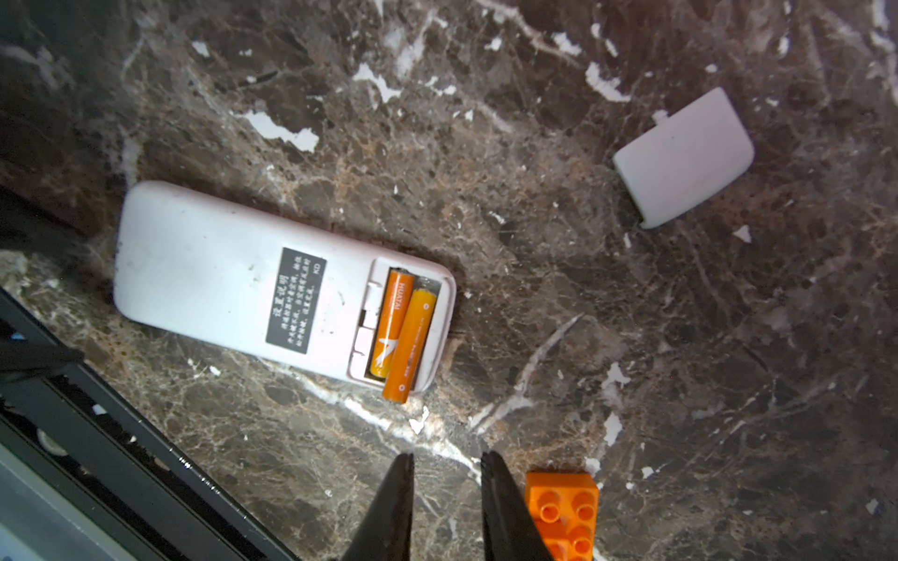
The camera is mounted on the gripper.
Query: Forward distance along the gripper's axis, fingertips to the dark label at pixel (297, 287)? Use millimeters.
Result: 50 mm
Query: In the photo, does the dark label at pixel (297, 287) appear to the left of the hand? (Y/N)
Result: Y
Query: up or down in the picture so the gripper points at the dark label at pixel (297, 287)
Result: up
